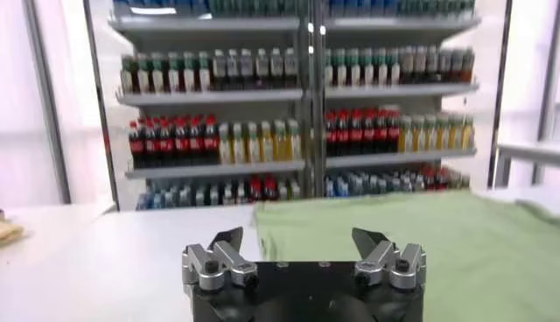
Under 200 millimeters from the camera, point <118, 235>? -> no
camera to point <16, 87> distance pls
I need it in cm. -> Roughly 183.4 centimeters.
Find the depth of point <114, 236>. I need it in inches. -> Roughly 19.0 inches.
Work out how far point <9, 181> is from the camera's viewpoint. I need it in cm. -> The depth is 196.3 centimeters.
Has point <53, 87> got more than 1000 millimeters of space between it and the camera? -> yes
